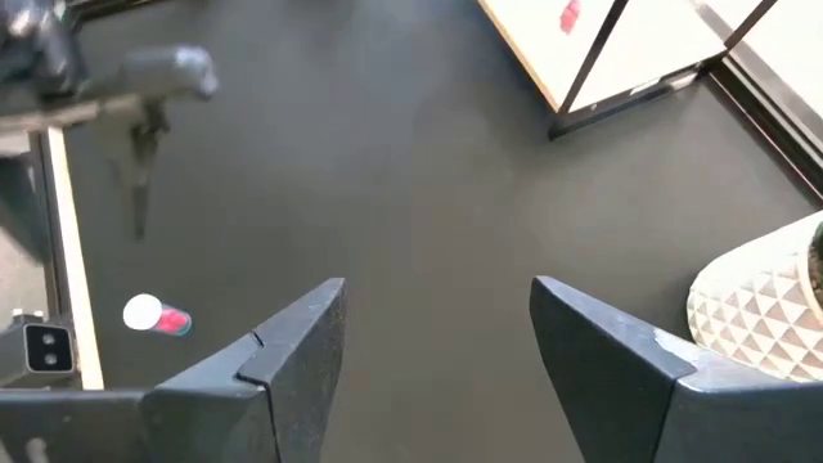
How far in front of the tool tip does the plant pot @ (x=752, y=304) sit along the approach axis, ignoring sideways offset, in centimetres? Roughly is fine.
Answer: 17 centimetres
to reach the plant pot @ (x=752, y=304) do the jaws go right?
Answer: yes
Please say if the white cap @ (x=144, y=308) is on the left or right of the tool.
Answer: left
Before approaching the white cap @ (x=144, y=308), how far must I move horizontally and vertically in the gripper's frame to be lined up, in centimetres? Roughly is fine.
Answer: left by 22 centimetres / down by 12 centimetres
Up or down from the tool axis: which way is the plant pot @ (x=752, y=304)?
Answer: down
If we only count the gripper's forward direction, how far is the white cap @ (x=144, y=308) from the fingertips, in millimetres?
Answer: 191 millimetres
